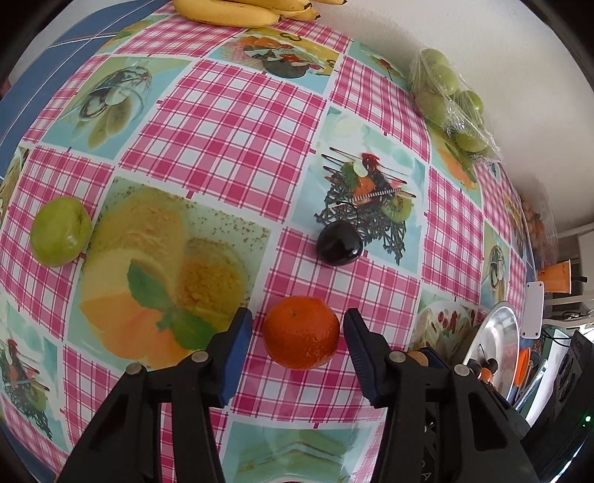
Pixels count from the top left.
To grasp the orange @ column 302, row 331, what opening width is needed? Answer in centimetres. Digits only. 4
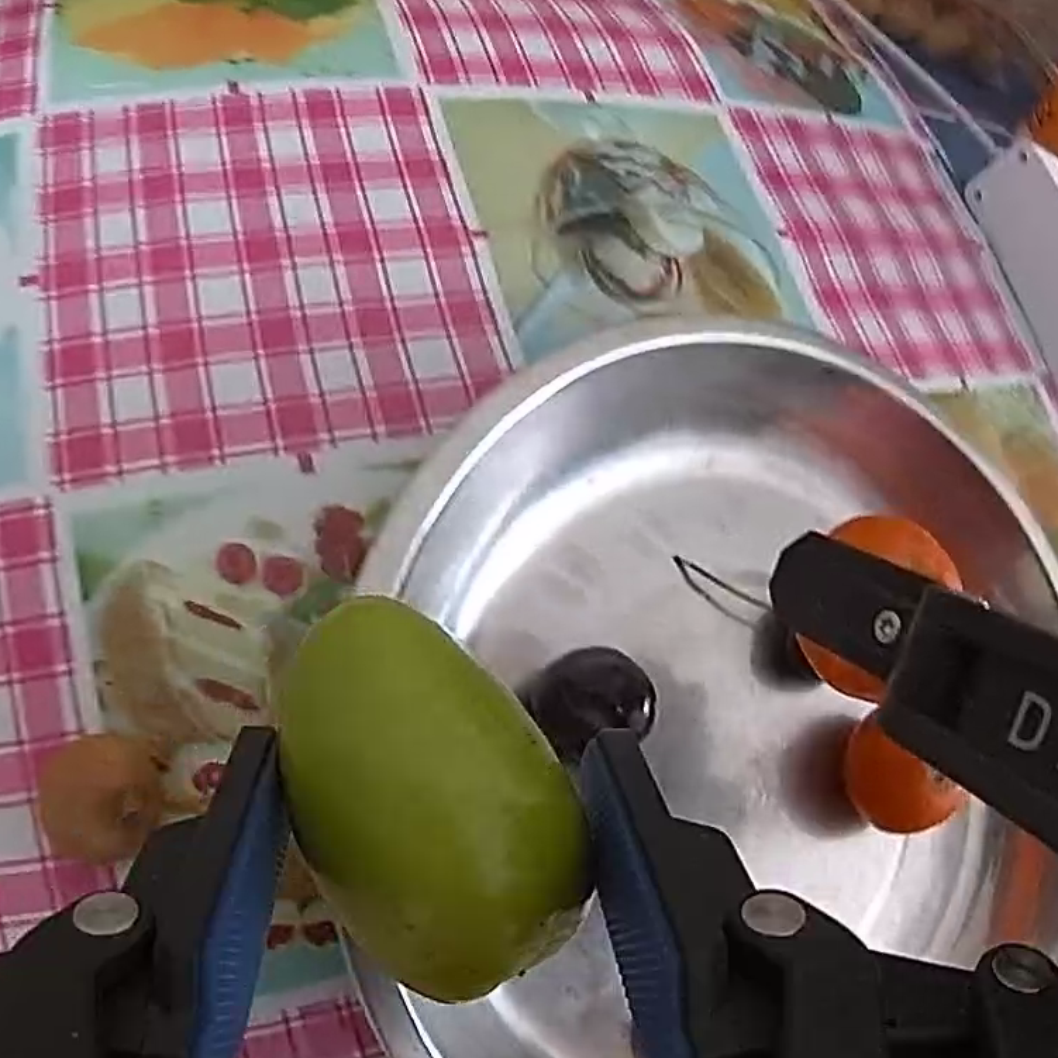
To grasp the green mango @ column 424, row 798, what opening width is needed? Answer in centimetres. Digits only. 3
